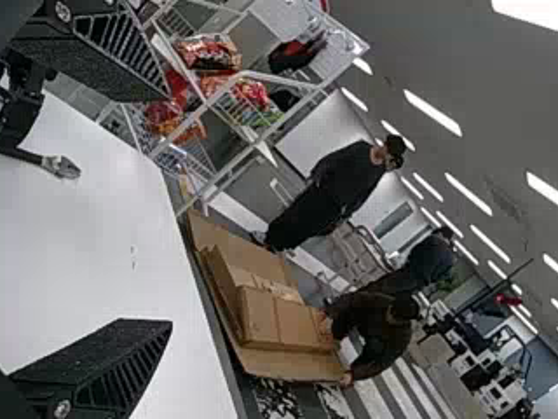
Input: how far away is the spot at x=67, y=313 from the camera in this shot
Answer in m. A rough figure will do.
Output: ~0.46 metres
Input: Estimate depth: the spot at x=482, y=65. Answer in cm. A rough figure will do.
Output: ~341 centimetres
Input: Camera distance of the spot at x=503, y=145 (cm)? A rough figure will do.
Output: ~416 centimetres
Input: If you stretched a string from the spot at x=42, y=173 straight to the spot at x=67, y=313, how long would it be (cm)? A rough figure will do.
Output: ~26 centimetres
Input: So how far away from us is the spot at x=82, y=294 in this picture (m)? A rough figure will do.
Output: ~0.50 metres
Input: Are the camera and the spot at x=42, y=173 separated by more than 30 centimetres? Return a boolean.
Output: True
